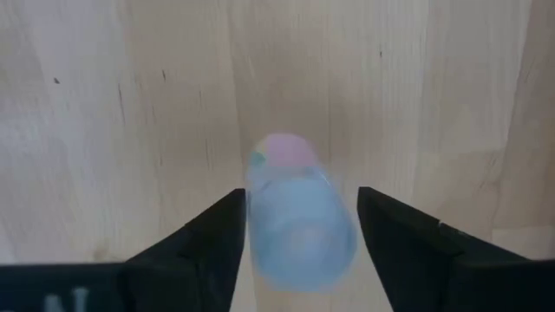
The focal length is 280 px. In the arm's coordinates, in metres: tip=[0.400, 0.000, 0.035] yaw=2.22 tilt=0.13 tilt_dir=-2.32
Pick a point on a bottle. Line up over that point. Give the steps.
Bottle: at (303, 237)
Spot straight below the gripper: (299, 190)
Error right in the image ~ 0.002 m
Error up in the image ~ -0.016 m
Image right, in the arm's axes = (cos(yaw), sin(yaw)) = (cos(2.22), sin(2.22)) = (-0.605, 0.797)
Image up, in the arm's axes = (-sin(yaw), cos(yaw)) = (-0.797, -0.605)
Move = error right * image right + error up * image up = 0.002 * (-0.605, 0.797) + (-0.016) * (-0.797, -0.605) = (0.012, 0.011) m
Target = tip + move = (0.400, 0.000) + (0.012, 0.011) = (0.412, 0.011) m
Distance to move = sqrt(0.012**2 + 0.011**2) = 0.016 m
Already lined up (within 0.02 m)? 0.016 < 0.02, so yes
